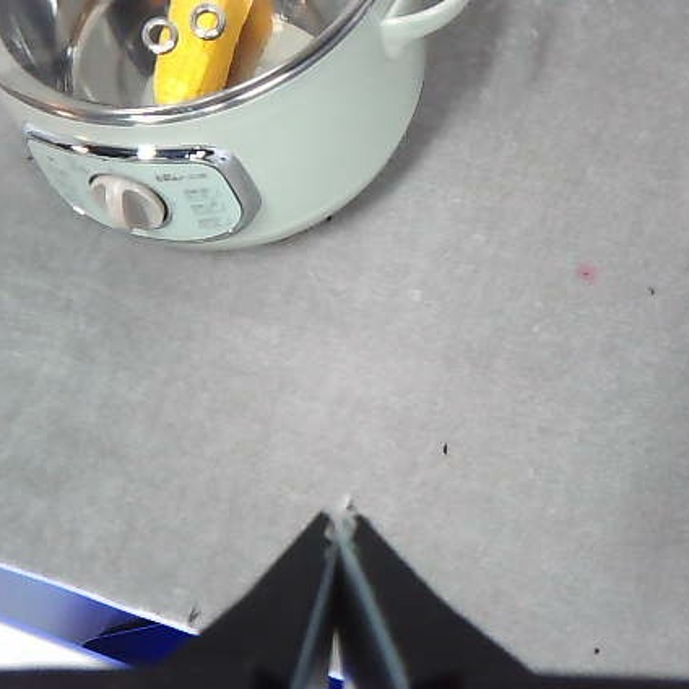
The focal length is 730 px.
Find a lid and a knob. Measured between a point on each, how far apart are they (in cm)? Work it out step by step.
Lid: pixel (96, 60), depth ≈ 46.8 cm
Knob: pixel (132, 207), depth ≈ 37.6 cm
Offset across the image ≈ 12.5 cm
Depth offset = 46.8 − 37.6 = 9.2 cm
Straight-line distance = √(offset across the image² + depth offset²) = √(12.5² + 9.2²) = 15.5 cm
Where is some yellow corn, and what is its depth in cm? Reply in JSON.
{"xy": [194, 72], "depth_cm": 39.4}
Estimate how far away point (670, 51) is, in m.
0.466
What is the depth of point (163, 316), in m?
0.454
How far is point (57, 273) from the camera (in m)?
0.473
